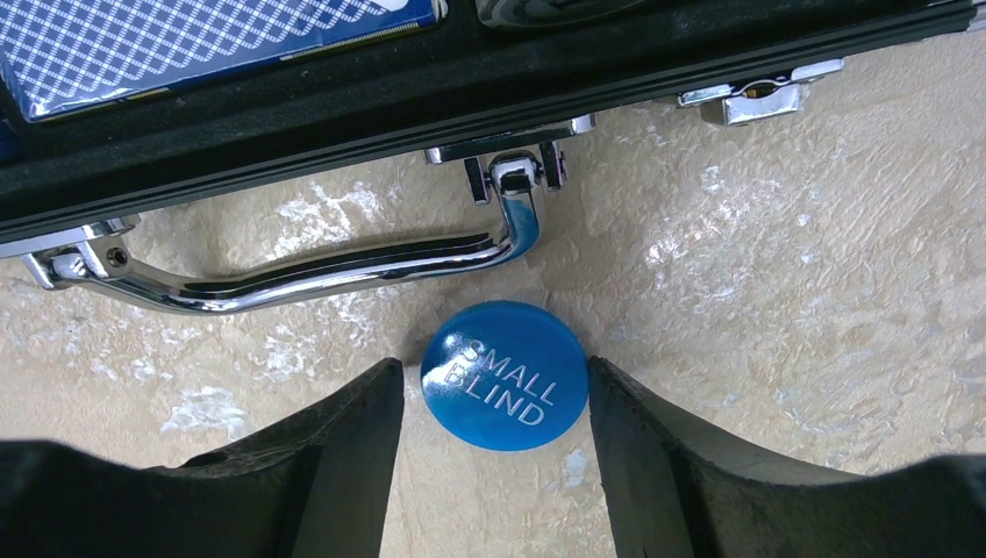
Please report the left/right offset of the blue round SMALL BLIND button from the gripper. Roughly is fine. Don't use digits. Right three millimetres.
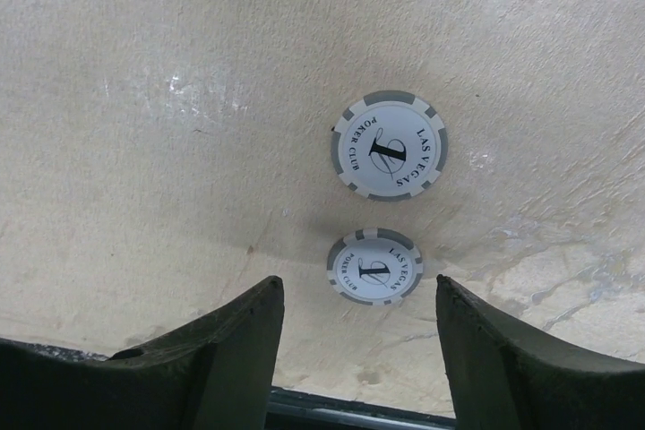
Please report the left/right offset of the white chip at (x=390, y=133) from the gripper. Roughly is fine. Don't use digits. Right ten millimetres.
